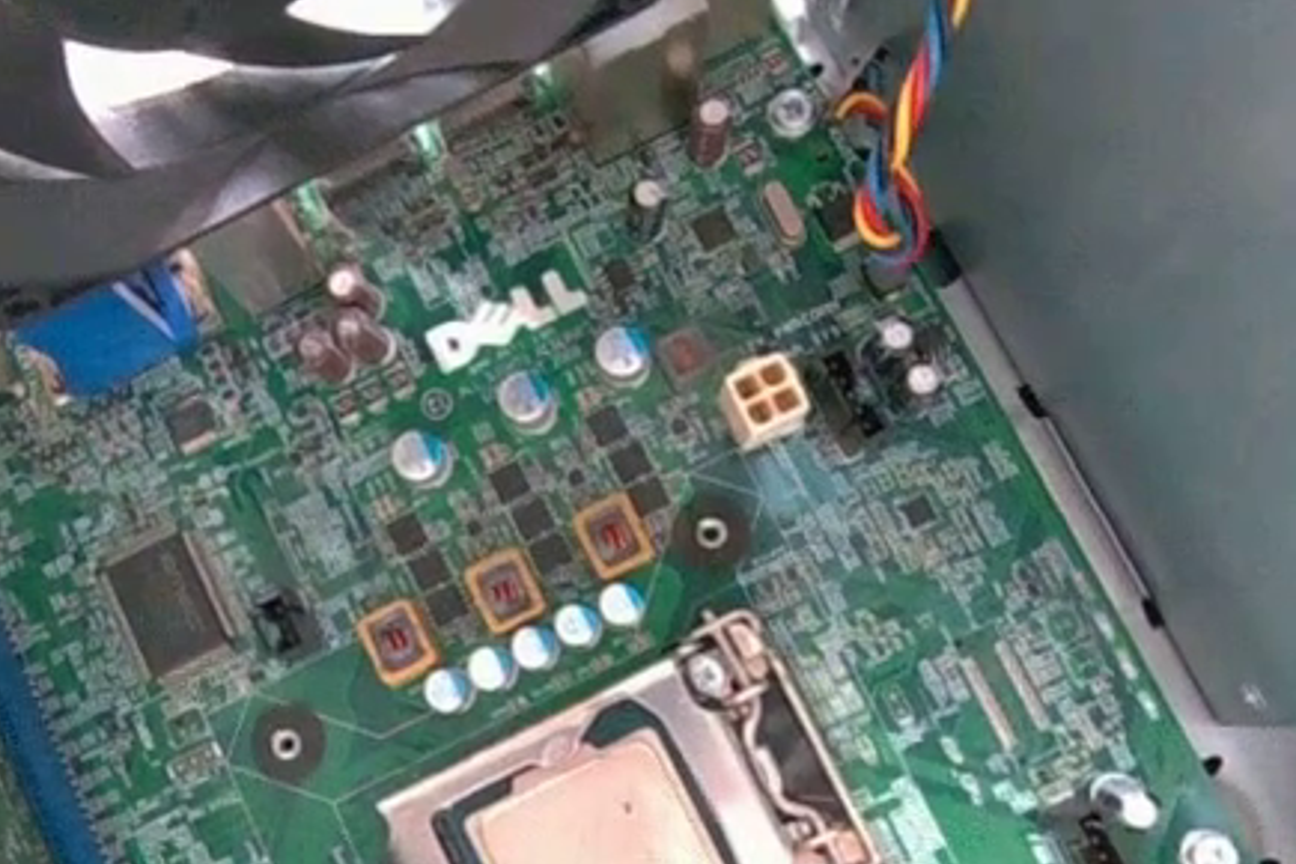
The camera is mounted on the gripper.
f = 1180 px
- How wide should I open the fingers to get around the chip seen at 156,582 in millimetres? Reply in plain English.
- The true width of the chip seen at 156,582 is 16 mm.
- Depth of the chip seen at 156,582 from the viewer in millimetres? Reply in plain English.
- The chip seen at 156,582 is at a depth of 192 mm.
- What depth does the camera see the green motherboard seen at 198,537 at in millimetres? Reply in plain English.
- The depth of the green motherboard seen at 198,537 is 194 mm.
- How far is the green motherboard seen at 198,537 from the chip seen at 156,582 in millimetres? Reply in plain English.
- In the real scene, the green motherboard seen at 198,537 and the chip seen at 156,582 are separated by 10 mm, point to point.
